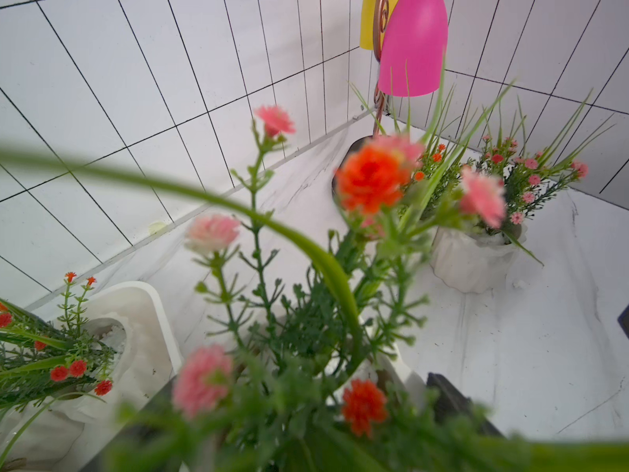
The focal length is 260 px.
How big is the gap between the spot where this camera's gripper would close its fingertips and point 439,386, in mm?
45

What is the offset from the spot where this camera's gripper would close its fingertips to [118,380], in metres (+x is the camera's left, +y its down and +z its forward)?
(0.171, 0.069, 0.132)

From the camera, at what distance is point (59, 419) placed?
0.223 meters

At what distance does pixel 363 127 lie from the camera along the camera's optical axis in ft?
2.001

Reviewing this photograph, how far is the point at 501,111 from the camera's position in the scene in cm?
54.4

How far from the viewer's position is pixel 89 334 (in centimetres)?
23.0

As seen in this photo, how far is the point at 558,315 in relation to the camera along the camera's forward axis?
32.1 centimetres

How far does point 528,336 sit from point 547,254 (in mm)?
131

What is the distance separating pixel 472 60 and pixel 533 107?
5.60 inches

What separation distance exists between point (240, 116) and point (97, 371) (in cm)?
41.6

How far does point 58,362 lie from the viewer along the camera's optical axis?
18.3 cm

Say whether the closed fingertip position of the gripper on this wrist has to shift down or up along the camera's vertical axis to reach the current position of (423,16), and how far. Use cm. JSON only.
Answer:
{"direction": "up", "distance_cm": 28.3}

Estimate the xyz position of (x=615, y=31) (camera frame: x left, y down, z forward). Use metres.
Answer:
(-0.437, -0.281, 0.404)

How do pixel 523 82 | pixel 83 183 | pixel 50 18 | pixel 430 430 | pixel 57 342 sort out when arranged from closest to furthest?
pixel 430 430
pixel 57 342
pixel 50 18
pixel 83 183
pixel 523 82

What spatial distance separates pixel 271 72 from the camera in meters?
0.483

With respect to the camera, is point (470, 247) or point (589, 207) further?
point (589, 207)

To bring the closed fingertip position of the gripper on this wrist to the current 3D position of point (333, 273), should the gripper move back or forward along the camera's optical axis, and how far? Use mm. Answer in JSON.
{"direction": "back", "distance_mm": 31}

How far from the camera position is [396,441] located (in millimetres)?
65

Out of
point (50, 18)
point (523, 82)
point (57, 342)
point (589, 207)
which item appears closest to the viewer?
point (57, 342)

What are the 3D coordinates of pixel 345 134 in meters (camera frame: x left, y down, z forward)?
(-0.070, -0.214, 0.599)

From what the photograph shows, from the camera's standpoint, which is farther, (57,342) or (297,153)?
(297,153)

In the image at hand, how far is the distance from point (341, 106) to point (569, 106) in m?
0.419

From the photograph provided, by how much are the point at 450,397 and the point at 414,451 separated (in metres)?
0.015

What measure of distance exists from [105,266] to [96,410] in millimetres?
251

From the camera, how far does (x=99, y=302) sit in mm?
278

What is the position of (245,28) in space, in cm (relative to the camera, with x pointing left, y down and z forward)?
(11.0, -30.9, 41.7)

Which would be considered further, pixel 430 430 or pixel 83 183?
pixel 83 183
